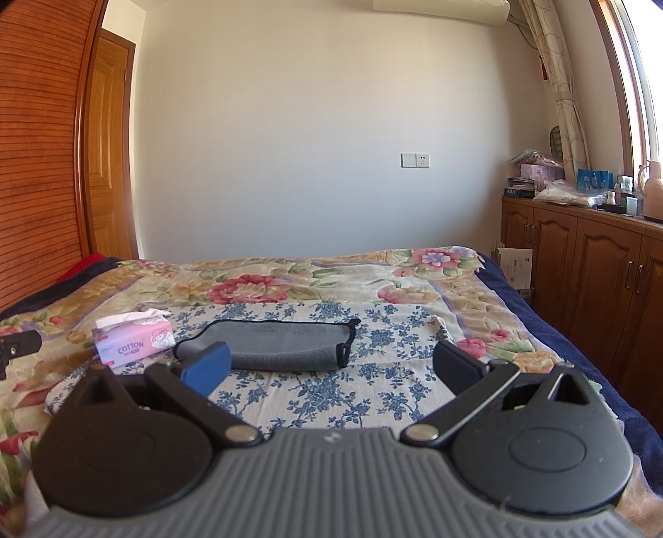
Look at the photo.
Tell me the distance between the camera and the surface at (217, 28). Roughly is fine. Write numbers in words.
One hundred fifty-one centimetres
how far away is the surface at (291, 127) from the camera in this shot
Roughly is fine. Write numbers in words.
One hundred seventy-one centimetres
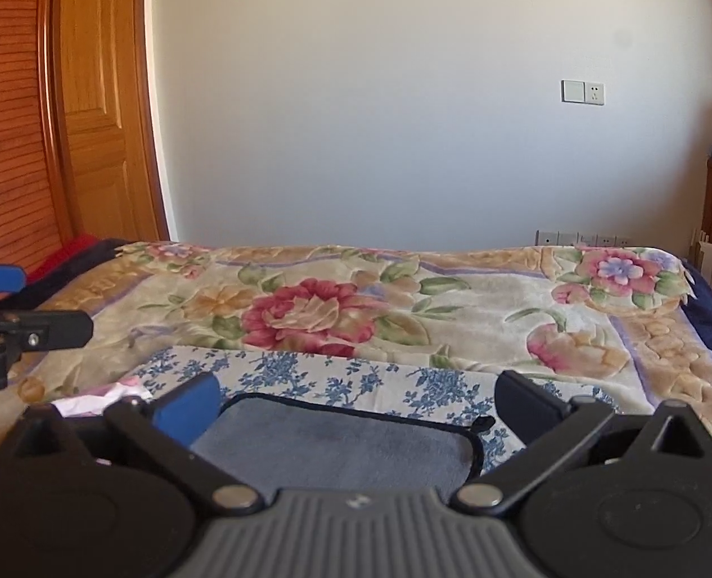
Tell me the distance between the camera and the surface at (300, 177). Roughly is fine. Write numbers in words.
One hundred seventy-six centimetres
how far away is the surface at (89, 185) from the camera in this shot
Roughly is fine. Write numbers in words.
One hundred forty-nine centimetres
